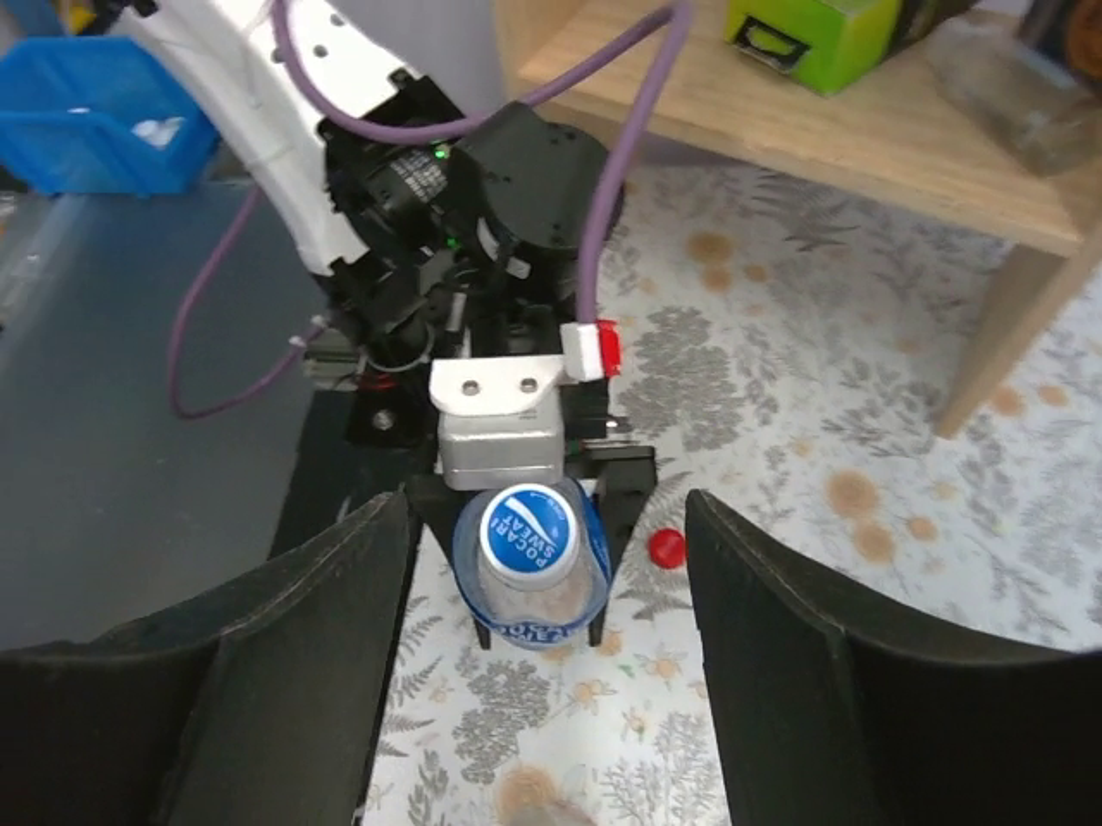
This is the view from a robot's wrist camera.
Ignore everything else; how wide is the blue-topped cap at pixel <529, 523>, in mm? 28
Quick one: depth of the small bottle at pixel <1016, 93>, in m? 0.381
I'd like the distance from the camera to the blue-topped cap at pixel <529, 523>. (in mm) 195
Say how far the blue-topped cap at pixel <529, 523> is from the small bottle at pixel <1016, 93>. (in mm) 394
